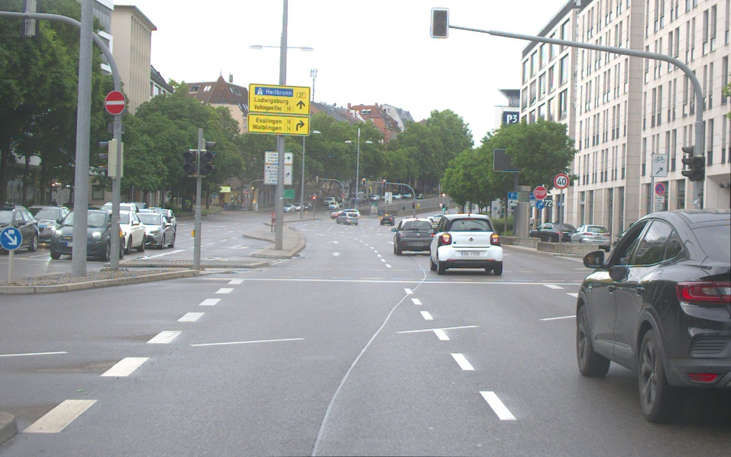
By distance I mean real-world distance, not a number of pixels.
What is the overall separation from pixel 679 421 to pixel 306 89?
4536 cm

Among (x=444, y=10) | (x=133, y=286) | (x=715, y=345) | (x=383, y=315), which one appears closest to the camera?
(x=715, y=345)

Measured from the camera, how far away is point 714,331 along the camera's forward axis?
330 inches

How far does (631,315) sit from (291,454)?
134 inches

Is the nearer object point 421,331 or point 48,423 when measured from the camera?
point 48,423

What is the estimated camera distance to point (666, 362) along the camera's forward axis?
932cm

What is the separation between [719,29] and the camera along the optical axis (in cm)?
7644

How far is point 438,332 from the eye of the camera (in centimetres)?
1698

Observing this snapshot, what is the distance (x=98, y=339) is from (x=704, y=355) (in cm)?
875

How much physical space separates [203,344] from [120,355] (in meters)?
1.35

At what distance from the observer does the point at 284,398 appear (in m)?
11.0

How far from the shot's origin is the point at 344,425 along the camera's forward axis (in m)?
9.72

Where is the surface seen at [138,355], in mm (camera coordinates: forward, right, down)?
(13792, -2373, 1381)

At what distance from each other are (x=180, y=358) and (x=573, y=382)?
4.15m

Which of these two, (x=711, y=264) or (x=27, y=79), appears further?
(x=27, y=79)

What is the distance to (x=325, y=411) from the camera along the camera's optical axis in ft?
33.6

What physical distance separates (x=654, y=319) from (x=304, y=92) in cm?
4448

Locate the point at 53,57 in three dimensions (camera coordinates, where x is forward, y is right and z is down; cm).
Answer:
(5561, -1322, -705)

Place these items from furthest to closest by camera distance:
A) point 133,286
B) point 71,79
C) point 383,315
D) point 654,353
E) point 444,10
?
point 71,79, point 444,10, point 133,286, point 383,315, point 654,353

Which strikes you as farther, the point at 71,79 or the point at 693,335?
the point at 71,79

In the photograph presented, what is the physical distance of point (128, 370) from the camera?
12.6 m

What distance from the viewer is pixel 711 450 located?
8660 mm

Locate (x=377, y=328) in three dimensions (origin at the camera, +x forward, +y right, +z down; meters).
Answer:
(17.16, 0.19, 1.37)
